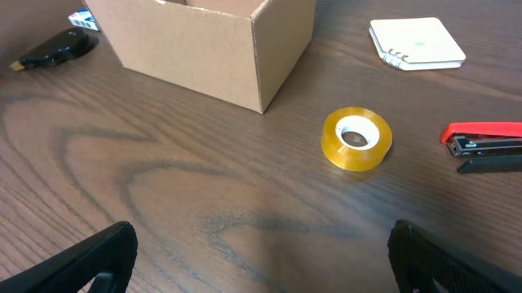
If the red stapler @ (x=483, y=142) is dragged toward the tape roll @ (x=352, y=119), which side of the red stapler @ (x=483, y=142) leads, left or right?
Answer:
left
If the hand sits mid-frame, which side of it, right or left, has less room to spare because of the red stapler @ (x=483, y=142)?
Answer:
right
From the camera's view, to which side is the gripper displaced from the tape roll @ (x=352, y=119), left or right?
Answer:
left
